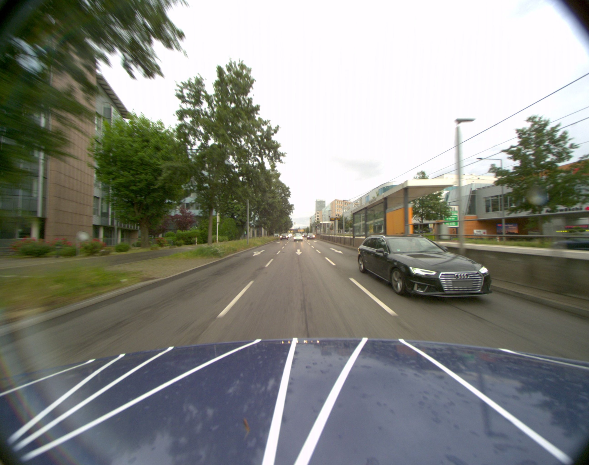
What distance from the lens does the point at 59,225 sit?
19677 millimetres

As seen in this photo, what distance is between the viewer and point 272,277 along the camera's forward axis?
8040 millimetres

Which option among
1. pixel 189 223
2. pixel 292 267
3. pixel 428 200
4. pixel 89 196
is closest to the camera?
pixel 292 267

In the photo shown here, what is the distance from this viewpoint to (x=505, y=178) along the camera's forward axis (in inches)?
906

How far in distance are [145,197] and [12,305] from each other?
17063 mm

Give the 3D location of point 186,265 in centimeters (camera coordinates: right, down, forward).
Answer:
(-579, 161, 1097)

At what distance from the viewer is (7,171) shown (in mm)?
3451

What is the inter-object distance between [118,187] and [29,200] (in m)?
15.8

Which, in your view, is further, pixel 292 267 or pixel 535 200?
pixel 535 200

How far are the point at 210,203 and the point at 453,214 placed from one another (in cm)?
4450

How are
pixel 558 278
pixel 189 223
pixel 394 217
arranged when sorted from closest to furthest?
pixel 558 278, pixel 394 217, pixel 189 223

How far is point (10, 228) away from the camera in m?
4.29

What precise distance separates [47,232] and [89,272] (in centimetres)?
2040

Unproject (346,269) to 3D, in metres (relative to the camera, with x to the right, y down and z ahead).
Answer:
(2.26, 1.52, 9.19)

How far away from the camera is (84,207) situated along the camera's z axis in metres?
23.3

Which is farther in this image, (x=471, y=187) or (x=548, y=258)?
(x=471, y=187)

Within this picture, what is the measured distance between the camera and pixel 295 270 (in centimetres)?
932

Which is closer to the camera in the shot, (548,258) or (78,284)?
(548,258)

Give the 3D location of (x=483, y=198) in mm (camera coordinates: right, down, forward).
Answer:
(40088, -7734, 44127)

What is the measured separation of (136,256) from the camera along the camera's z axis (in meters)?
13.8

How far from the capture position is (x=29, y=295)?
15.0 feet

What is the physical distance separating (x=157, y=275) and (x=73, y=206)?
22.4m

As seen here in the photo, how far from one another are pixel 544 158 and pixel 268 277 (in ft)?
102
